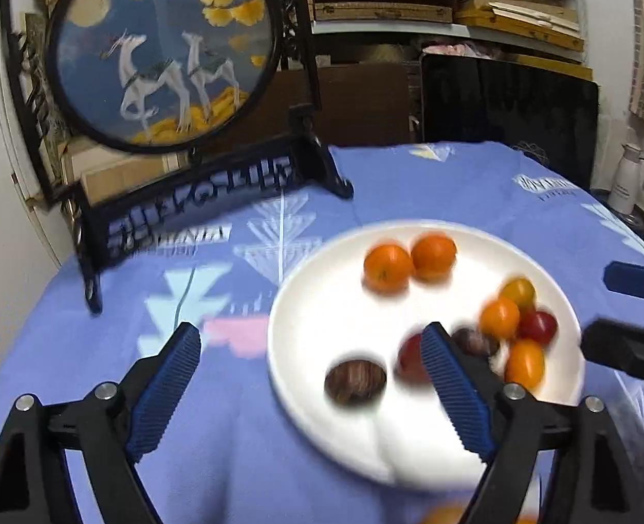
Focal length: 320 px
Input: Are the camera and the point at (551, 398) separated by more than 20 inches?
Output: Nope.
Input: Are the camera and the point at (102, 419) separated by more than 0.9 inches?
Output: Yep.
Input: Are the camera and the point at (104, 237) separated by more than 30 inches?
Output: Nope.
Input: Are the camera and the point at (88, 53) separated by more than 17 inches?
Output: Nope.
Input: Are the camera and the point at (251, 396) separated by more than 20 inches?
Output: Nope.
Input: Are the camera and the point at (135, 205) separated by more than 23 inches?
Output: Nope.
